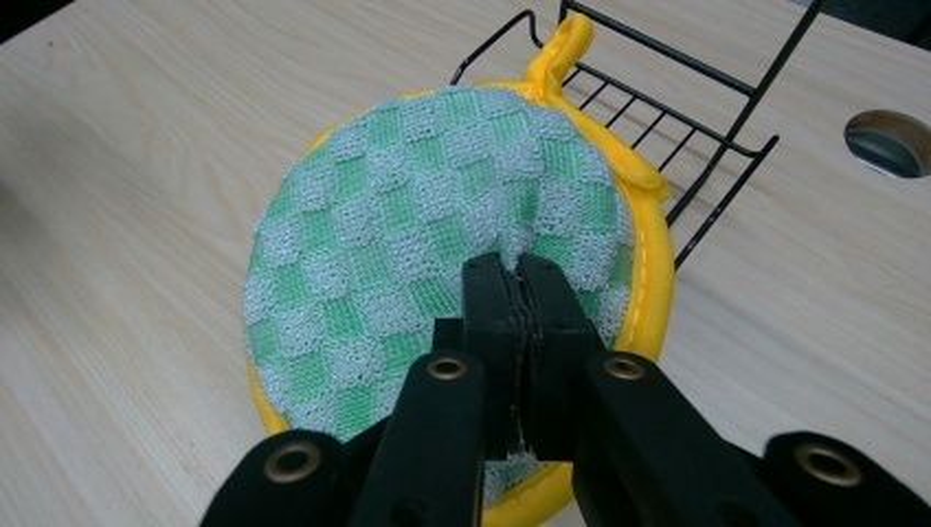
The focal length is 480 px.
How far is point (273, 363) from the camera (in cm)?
13.2
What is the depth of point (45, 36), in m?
0.374
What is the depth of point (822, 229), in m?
0.247
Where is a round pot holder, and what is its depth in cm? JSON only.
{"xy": [470, 170], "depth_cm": 12.6}
